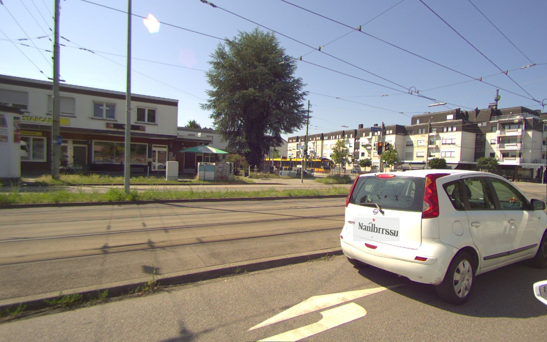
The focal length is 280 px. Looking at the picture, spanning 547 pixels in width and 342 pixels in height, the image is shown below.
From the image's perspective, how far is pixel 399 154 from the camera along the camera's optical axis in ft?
241

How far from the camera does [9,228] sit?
5.62 meters

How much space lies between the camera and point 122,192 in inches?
388

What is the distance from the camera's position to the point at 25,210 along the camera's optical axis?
295 inches

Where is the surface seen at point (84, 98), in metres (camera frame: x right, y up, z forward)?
(-15.66, 5.89, 22.96)

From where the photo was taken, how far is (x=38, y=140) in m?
25.6

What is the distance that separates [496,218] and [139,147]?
132 feet

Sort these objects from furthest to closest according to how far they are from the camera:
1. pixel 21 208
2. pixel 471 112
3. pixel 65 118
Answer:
pixel 471 112
pixel 65 118
pixel 21 208

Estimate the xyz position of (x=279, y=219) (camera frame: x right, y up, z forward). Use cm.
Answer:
(10, -122, 767)

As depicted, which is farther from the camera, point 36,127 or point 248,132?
point 248,132

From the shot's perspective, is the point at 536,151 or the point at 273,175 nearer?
the point at 273,175

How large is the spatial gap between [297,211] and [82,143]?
81.4 feet

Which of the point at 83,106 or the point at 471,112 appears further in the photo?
the point at 471,112

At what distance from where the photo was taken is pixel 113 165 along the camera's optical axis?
25136 millimetres

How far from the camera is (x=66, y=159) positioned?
24.8 metres

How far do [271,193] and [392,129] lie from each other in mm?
67513

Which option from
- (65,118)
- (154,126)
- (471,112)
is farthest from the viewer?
(471,112)

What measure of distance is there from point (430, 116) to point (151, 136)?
6709 cm

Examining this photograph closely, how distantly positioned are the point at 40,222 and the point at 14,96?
21370 millimetres

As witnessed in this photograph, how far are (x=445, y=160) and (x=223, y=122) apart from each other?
173 ft

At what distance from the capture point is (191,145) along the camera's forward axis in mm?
27594

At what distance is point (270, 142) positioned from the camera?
124 ft

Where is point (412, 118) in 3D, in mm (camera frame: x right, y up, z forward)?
(36272, 13945, 74038)
